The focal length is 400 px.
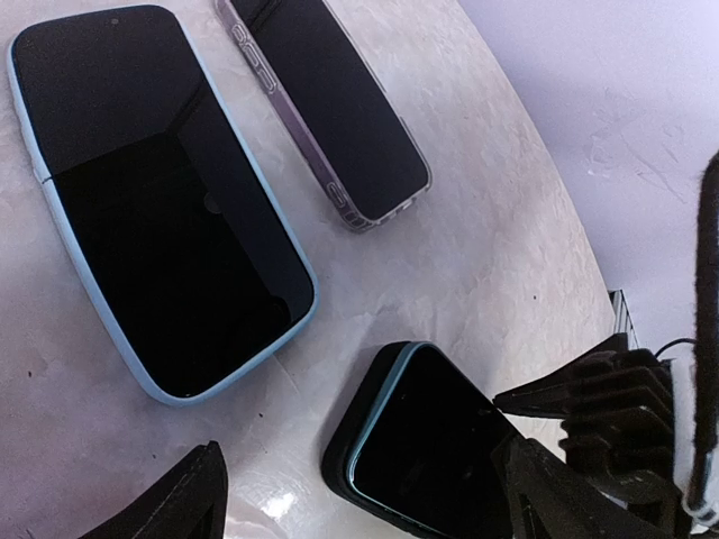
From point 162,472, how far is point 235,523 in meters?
0.03

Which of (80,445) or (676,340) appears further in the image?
(676,340)

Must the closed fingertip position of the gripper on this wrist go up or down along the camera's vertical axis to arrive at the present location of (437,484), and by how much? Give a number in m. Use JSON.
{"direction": "down", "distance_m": 0.048}

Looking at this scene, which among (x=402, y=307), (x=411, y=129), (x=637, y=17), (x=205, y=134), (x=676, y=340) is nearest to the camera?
(x=205, y=134)

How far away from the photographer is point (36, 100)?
0.298ft

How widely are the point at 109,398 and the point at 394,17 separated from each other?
1.061ft

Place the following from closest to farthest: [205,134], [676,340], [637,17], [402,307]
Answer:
[205,134]
[402,307]
[637,17]
[676,340]

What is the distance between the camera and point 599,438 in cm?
7.4

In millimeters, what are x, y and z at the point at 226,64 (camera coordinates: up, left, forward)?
(96, 62, 160)

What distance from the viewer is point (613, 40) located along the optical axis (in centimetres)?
37.8

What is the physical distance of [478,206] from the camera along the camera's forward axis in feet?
0.90

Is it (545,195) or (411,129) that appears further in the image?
(545,195)

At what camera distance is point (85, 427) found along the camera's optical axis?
0.09 metres

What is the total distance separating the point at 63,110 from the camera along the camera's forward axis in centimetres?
9.7

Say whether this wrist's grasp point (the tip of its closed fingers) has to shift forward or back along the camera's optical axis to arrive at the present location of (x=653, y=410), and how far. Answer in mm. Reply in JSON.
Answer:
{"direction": "back", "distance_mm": 23}

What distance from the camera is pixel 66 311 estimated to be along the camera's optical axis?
0.10 m

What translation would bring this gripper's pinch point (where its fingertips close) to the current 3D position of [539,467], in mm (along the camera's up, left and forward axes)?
(6, -39, -19)

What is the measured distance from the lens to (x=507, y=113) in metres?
0.38

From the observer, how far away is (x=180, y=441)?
111 millimetres

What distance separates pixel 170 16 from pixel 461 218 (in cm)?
20.4

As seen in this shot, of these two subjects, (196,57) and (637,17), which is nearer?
(196,57)

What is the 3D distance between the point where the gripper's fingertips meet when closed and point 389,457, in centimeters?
5.9

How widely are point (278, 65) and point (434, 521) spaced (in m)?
0.22

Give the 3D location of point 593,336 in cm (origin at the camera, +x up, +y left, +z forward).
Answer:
(-7.5, -26.4, 39.4)

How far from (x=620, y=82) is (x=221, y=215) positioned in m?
0.53

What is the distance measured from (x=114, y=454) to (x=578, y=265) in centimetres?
45.1

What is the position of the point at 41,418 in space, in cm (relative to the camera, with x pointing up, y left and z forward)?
(-4.3, 9.4, 8.4)
